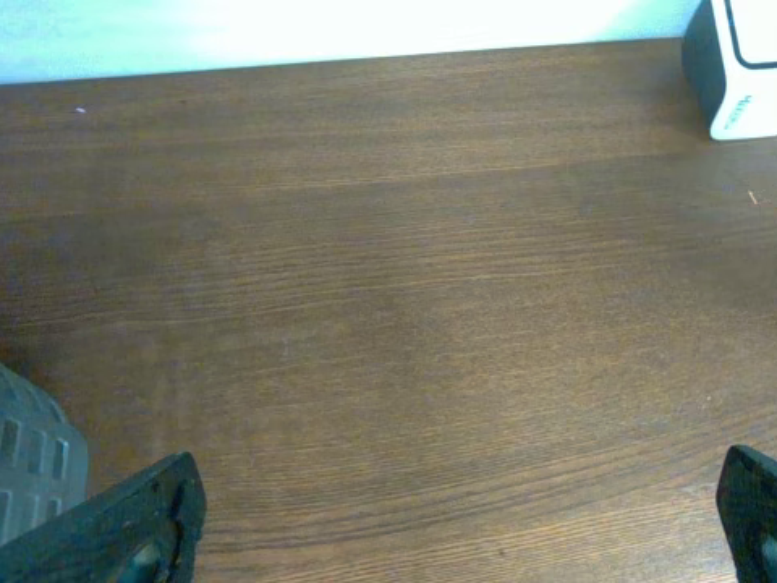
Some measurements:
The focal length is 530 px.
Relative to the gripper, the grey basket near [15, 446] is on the left.
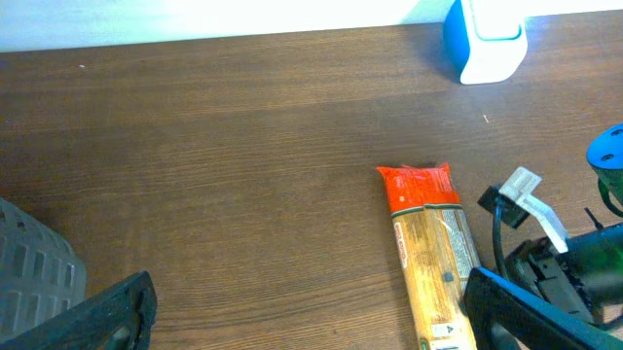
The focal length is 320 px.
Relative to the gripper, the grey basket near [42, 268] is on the left.
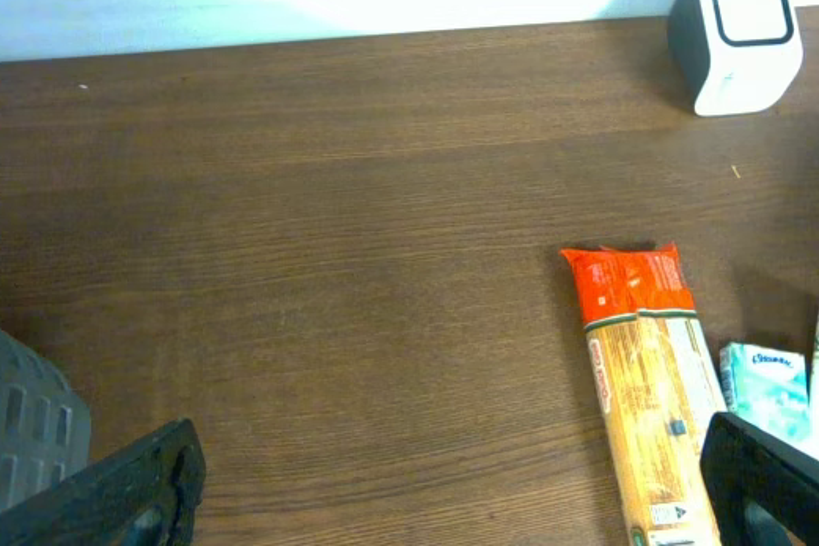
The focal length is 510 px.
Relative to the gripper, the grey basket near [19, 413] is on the left.
